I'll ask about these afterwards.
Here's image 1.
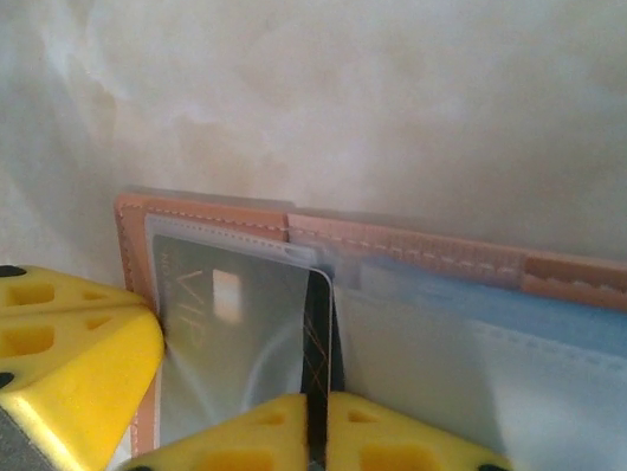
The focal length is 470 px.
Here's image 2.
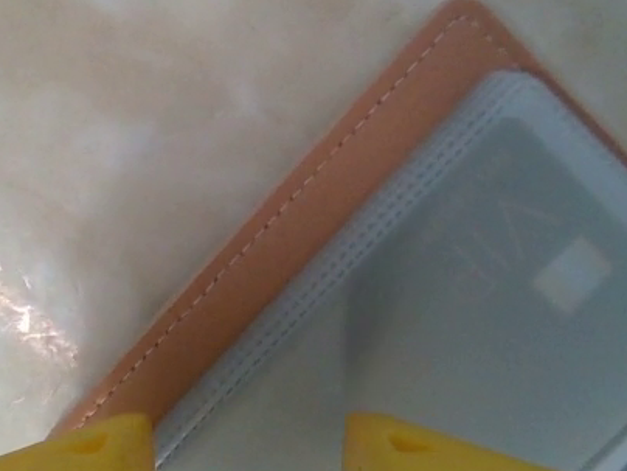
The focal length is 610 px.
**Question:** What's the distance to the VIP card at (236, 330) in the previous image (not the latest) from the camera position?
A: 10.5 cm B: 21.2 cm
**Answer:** A: 10.5 cm

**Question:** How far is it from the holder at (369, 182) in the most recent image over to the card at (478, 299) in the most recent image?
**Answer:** 2.6 cm

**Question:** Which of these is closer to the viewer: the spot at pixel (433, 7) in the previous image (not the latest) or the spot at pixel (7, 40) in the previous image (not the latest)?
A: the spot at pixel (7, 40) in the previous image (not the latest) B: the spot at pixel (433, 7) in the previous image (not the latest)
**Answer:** B: the spot at pixel (433, 7) in the previous image (not the latest)

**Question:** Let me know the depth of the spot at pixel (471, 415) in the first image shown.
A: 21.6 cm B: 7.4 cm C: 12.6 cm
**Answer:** B: 7.4 cm

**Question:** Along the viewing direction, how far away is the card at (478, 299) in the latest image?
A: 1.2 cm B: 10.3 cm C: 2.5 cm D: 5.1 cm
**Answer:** B: 10.3 cm

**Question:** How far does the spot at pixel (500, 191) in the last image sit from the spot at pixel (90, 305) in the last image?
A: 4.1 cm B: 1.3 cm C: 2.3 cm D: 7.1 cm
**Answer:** D: 7.1 cm

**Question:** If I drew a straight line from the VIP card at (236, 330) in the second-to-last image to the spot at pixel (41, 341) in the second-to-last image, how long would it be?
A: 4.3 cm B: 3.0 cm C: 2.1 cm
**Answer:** A: 4.3 cm

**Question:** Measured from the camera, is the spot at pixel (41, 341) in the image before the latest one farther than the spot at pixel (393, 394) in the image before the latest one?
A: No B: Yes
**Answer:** B: Yes

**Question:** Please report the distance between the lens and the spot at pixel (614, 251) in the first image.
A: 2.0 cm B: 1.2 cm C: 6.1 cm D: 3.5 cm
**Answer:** C: 6.1 cm

